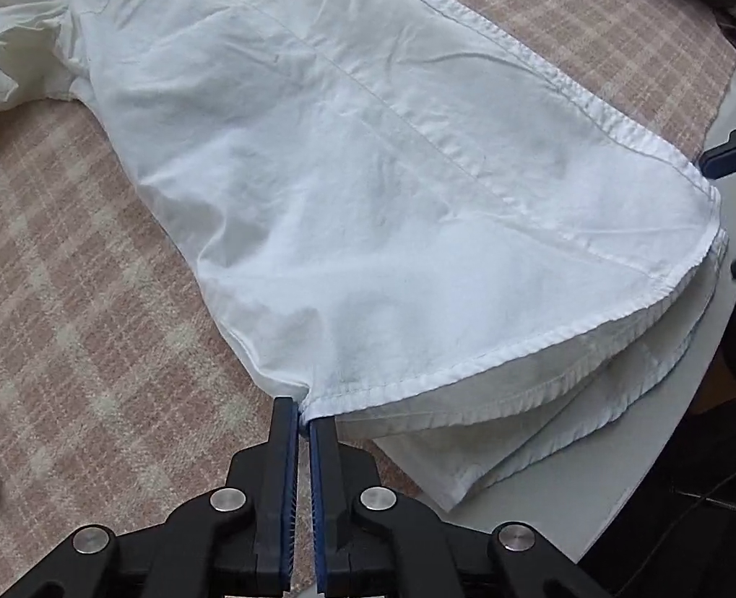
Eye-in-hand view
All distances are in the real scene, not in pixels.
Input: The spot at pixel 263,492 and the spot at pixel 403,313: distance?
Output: approx. 3.3 inches
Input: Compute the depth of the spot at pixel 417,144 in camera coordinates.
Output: approx. 7.8 inches
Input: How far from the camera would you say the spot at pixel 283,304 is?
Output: approx. 5.8 inches
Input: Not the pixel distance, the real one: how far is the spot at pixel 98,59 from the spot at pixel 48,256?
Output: approx. 4.9 inches
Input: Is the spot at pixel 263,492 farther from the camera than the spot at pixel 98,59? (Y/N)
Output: N
